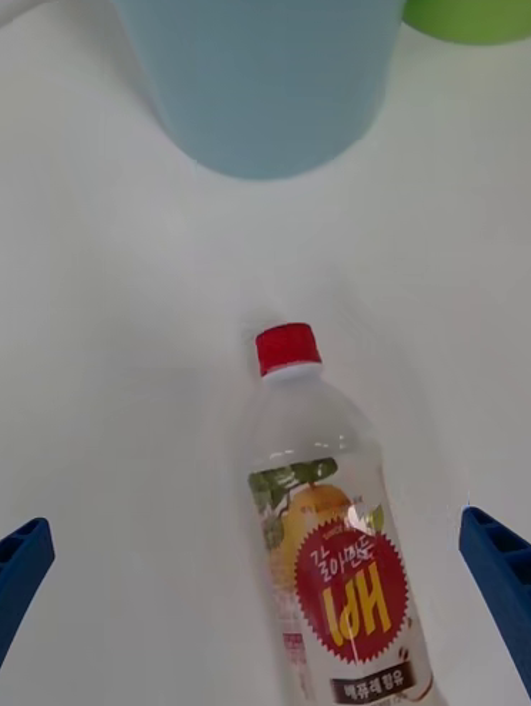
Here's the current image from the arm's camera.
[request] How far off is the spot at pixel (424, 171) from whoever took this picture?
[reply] 0.346 m
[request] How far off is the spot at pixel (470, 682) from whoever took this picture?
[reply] 0.265 m
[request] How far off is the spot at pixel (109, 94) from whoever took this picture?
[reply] 0.378 m
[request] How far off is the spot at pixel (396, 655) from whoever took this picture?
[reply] 0.229 m
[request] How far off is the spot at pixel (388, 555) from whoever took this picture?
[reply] 0.240 m
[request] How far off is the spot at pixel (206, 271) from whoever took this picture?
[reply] 0.340 m
